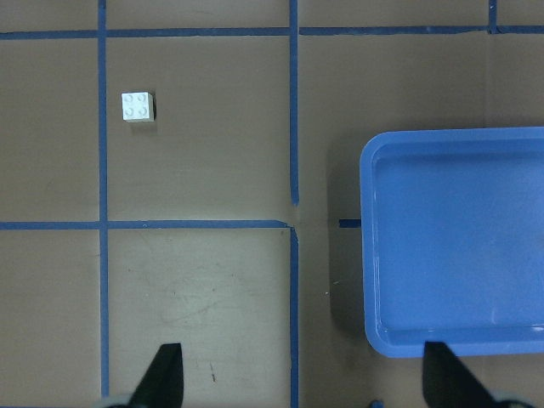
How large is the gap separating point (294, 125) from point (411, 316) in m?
0.279

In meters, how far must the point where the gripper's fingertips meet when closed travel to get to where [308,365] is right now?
0.361

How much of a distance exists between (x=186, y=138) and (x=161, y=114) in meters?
0.044

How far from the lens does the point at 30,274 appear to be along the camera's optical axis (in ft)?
1.628

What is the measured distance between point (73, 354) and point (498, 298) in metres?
0.535

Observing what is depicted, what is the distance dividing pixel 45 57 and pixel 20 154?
4.95 inches

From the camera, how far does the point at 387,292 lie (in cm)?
49.0

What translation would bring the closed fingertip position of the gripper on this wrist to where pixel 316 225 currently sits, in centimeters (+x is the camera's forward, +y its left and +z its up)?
(33.0, -4.0, 3.3)

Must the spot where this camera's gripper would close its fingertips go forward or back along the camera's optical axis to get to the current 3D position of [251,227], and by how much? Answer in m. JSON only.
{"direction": "forward", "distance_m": 0.331}

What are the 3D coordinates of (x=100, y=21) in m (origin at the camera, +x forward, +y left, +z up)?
(0.492, 0.217, 0.230)

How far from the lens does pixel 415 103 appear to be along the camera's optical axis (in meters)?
0.487

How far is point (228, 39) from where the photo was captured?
0.490m

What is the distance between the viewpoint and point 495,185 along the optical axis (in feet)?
1.589

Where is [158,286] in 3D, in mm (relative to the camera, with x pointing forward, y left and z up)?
(494, 145, -102)

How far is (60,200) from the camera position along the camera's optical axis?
49.5cm

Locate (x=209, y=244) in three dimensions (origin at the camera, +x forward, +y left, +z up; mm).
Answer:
(492, 81, -48)

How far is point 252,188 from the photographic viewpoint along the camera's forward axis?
1.611ft

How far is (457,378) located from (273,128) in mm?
404

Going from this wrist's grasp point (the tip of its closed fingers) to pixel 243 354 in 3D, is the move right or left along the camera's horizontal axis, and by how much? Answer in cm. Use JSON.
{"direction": "left", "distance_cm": 5.1}

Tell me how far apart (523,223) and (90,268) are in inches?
21.26

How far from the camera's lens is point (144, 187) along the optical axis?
1.619 feet

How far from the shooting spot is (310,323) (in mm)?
491
